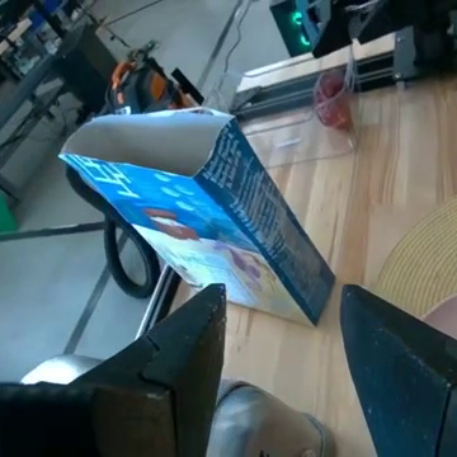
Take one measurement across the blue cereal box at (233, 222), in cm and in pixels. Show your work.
Actual span ≈ 29.7 cm
Opposite edges: (125, 116), (322, 310)
Span in the image = √((322 - 125)² + (310 - 116)²) = 276 px
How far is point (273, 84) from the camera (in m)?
0.846
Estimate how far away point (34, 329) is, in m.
2.283
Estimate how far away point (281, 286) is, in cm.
41.6
